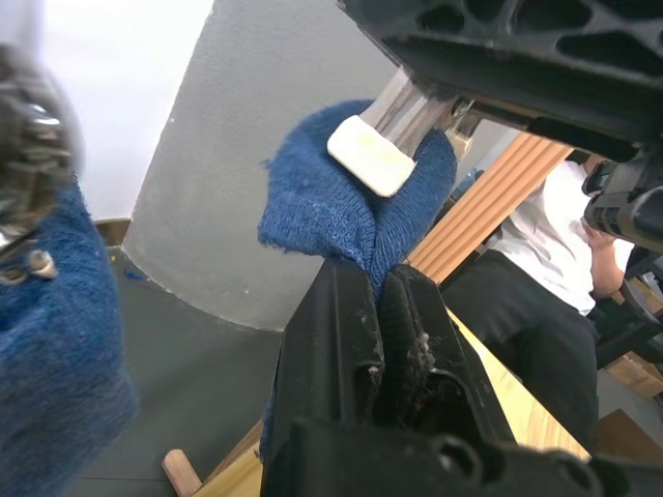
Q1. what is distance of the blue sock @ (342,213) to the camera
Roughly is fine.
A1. Close to 0.10 m.

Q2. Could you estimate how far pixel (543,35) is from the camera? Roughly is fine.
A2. Roughly 0.07 m from the viewpoint.

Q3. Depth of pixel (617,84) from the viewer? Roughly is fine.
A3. It's 0.07 m away.

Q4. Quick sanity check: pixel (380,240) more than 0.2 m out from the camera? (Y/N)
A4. N.

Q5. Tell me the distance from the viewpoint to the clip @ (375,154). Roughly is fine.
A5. It's roughly 0.10 m from the lens.

